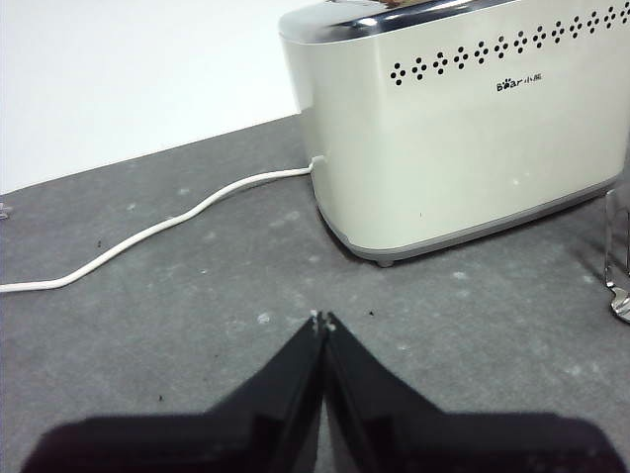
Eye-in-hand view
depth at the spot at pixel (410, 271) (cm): 34.2
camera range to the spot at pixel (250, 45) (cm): 69.6
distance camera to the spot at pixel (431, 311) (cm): 30.1
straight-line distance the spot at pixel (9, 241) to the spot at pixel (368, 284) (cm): 45.7
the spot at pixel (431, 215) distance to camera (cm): 32.0
